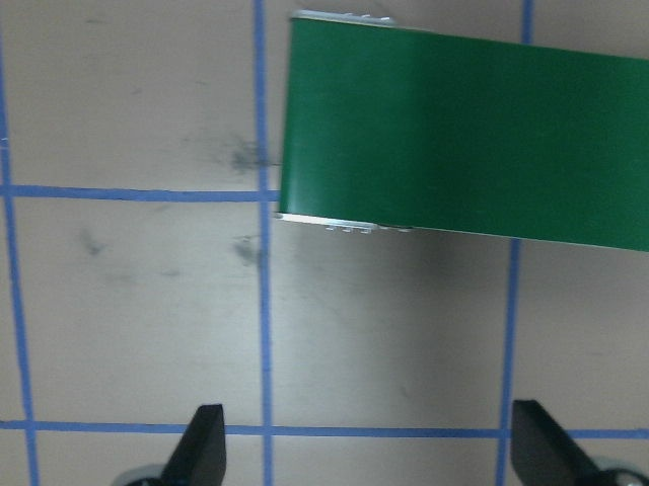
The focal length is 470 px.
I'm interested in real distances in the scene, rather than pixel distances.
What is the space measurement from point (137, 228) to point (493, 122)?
33.4cm

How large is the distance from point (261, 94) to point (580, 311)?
376mm

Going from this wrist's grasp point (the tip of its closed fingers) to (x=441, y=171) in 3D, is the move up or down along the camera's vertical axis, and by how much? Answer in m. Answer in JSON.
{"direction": "up", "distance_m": 0.115}

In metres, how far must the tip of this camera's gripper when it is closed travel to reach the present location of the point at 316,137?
0.253

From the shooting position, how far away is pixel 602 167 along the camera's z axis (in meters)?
0.374

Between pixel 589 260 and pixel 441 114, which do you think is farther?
pixel 589 260

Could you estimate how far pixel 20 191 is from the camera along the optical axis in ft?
1.459

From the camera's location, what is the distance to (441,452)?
486 millimetres

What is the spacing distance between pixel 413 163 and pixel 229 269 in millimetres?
205

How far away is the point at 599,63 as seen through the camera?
14.35 inches

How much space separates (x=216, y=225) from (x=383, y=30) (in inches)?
9.00

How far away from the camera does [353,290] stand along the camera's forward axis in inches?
18.16

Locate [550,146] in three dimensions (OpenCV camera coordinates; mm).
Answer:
(176, -76, 372)

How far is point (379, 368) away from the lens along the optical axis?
0.473m

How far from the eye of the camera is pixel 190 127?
0.438 metres

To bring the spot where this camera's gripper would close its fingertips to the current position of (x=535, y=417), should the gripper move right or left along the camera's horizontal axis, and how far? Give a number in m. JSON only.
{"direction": "right", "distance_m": 0.046}

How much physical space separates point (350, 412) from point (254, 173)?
259mm

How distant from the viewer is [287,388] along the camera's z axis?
1.559 feet

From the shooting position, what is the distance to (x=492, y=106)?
0.368 metres

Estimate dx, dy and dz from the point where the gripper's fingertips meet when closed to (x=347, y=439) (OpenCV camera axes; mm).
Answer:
(7, 146, 323)

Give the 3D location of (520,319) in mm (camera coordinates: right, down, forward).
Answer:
(191, 77, 466)

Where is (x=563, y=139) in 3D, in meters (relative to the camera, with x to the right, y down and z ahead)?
(0.186, -0.082, 0.372)

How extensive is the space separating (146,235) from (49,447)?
0.249 metres

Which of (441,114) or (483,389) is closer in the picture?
(441,114)

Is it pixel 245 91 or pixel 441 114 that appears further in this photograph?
pixel 245 91
